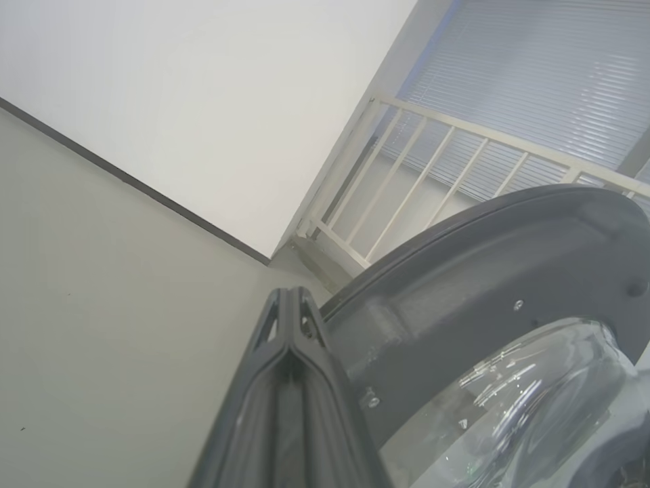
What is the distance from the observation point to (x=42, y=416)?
493 mm

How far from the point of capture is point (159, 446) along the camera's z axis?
1.859 feet

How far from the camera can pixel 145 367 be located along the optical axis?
0.69m

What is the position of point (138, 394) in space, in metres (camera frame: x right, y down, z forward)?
(-0.367, 0.298, 0.627)

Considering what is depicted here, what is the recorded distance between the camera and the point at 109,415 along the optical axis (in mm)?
561

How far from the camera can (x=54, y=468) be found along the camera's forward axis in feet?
1.46

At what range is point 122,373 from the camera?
64.6cm

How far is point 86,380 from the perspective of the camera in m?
0.59

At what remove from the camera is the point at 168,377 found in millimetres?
702

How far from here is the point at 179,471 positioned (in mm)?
548

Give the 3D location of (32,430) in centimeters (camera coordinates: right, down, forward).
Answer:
(-45.2, 29.1, 46.8)
